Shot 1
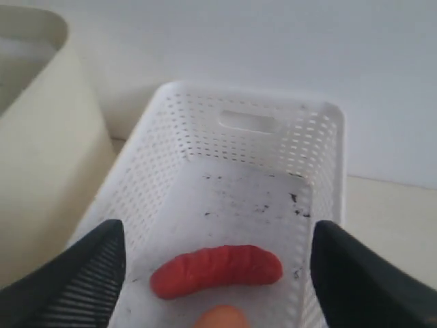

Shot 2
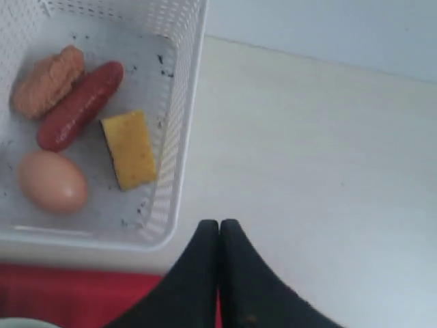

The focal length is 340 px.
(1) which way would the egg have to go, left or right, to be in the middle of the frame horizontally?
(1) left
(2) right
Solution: 2
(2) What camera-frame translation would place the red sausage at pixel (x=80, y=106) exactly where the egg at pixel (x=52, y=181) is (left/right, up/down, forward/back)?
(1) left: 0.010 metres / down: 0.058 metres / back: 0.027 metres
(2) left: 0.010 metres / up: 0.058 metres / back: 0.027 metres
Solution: 1
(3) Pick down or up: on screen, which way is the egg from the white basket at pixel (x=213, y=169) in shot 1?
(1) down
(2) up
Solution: 1
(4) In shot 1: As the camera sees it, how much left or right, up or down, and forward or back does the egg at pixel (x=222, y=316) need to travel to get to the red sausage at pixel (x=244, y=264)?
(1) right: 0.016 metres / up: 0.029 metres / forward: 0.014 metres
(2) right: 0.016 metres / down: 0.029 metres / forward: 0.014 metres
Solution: 1
